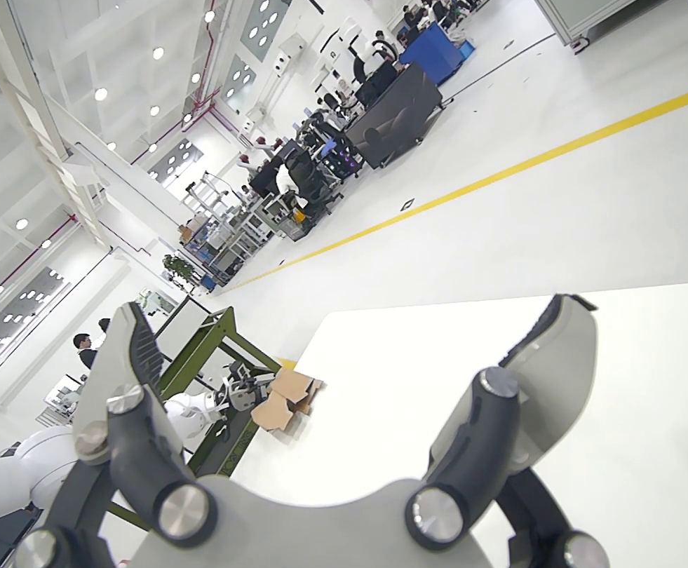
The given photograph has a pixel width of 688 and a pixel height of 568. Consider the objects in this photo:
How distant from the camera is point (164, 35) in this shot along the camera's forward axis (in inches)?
181.98

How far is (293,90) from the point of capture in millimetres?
5644

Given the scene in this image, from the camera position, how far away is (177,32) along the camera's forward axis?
4727 mm

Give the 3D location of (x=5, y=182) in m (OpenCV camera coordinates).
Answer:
(-4.258, -1.277, 3.783)

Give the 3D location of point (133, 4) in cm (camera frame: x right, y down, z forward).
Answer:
(-270.3, -360.3, 389.2)

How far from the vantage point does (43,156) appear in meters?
3.78

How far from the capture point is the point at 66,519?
0.210ft

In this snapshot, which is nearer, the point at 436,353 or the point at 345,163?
the point at 436,353

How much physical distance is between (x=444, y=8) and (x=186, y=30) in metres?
3.88

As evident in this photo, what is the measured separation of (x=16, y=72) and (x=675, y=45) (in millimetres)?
5096

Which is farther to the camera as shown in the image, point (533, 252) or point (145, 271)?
point (145, 271)

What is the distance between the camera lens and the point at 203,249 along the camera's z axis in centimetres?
408.7

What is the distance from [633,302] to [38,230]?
620.7cm

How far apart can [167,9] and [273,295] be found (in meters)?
4.68

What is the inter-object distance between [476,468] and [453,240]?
1.85 metres

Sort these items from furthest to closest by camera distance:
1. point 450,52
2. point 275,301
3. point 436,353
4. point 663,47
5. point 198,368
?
point 450,52 → point 275,301 → point 663,47 → point 198,368 → point 436,353

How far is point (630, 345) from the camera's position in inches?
13.18

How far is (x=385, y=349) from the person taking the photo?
2.082 feet

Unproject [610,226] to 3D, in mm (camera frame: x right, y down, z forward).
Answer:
(984, -211, 1208)

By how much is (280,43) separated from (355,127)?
13.337 feet

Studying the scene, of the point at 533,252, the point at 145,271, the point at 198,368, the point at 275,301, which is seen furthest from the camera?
the point at 145,271

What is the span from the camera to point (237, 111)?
5676 millimetres

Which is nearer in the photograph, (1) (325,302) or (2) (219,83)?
(1) (325,302)
